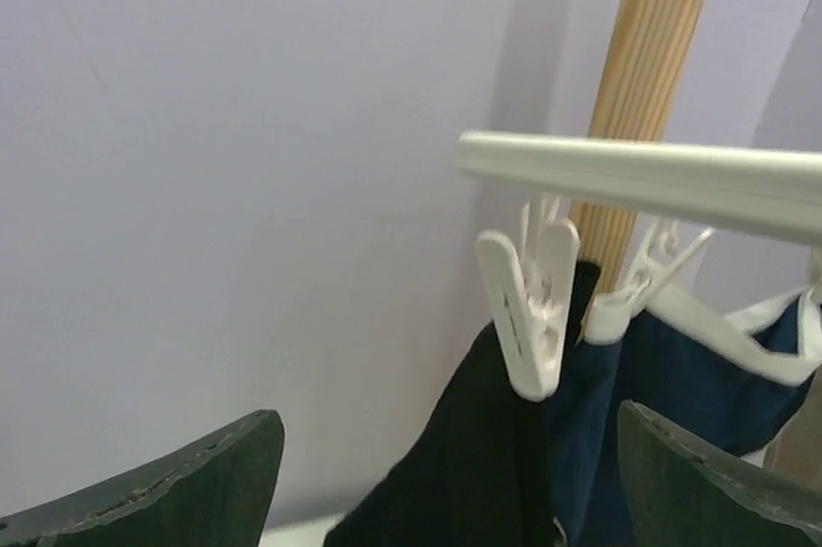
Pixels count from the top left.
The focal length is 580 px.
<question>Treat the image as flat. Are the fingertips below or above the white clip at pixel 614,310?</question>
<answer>below</answer>
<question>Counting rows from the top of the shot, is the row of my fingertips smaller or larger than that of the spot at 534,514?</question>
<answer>smaller</answer>
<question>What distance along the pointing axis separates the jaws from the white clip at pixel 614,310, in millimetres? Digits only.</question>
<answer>95</answer>
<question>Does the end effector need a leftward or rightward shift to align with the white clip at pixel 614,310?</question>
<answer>right</answer>
